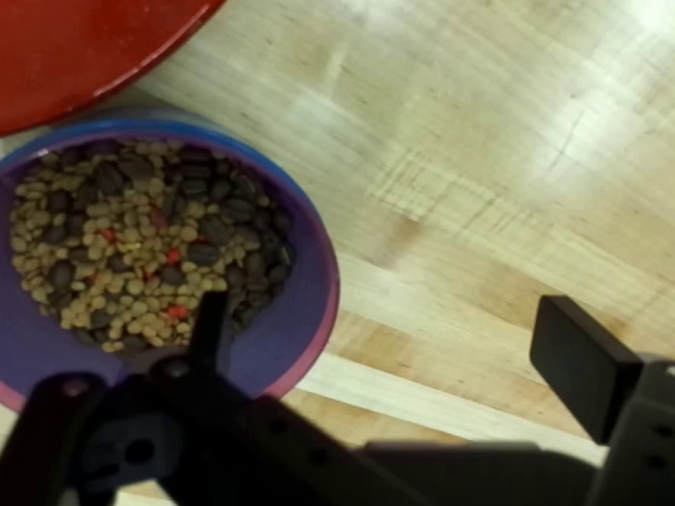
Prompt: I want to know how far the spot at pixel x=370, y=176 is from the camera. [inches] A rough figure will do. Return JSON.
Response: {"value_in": 9}

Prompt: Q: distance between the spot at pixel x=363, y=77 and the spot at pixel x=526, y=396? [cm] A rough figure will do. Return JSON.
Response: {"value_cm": 21}

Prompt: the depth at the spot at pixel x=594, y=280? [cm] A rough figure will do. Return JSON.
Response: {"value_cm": 28}

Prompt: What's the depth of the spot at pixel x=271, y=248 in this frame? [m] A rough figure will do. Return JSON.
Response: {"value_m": 0.21}

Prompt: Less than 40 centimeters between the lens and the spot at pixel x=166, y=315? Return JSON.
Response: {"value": true}

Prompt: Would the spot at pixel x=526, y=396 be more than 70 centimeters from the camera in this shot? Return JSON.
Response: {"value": false}

